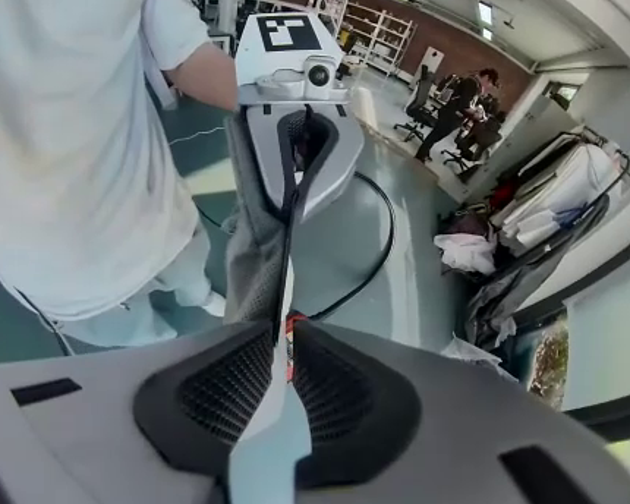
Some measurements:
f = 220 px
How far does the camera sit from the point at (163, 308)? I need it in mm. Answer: 974 mm
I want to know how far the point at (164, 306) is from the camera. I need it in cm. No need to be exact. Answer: 98 cm
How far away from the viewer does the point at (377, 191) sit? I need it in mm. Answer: 1948 mm
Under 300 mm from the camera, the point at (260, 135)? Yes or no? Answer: yes
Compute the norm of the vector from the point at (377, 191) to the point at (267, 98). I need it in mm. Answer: 1951 mm
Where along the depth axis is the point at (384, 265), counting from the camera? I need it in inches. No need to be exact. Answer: 60 in
